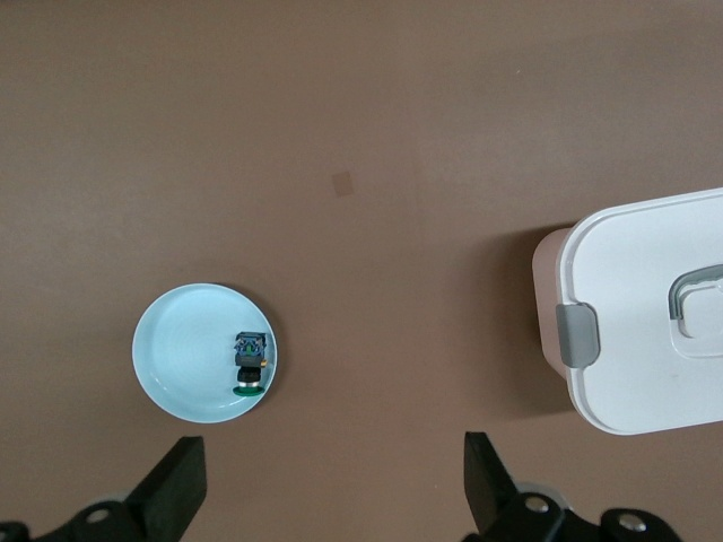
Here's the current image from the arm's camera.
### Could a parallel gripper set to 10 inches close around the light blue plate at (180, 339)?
yes

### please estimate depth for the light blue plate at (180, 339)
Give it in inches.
About 22.5 inches from the camera.

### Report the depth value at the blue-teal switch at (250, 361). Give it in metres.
About 0.549 metres from the camera.

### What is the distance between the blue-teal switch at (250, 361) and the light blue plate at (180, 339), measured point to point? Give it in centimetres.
Close to 10.4 centimetres.

